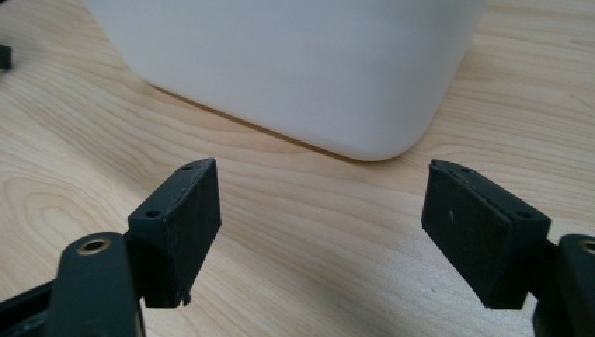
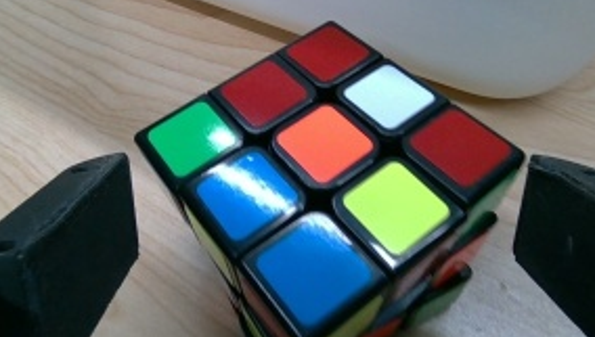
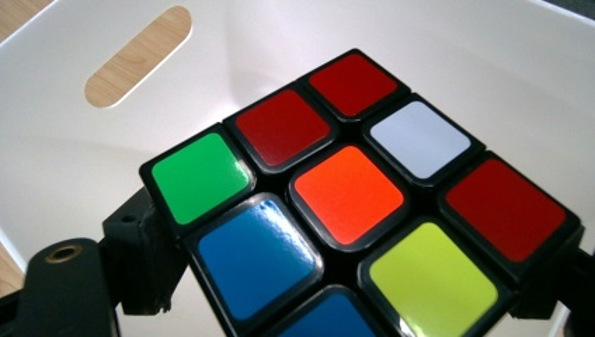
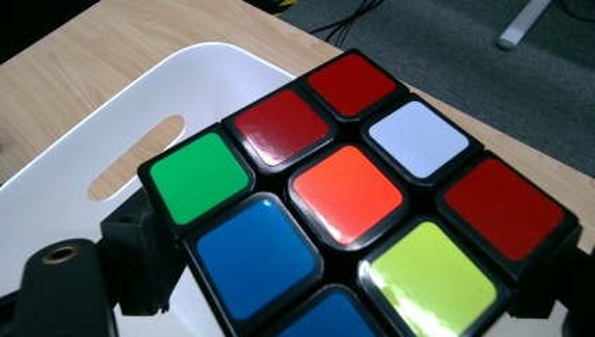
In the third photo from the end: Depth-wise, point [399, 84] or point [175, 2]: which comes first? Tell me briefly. The nearer to the camera, of point [399, 84] and point [175, 2], is point [399, 84].
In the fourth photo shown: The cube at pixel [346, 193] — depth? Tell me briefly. From the lens, the cube at pixel [346, 193] is about 0.069 metres away.
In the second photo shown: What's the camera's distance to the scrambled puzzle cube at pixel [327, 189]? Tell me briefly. Along the camera's viewing axis, the scrambled puzzle cube at pixel [327, 189] is 0.084 metres out.
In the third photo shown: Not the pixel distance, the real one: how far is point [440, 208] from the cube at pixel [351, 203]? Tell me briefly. The real-world distance between point [440, 208] and the cube at pixel [351, 203] is approximately 0.020 metres.
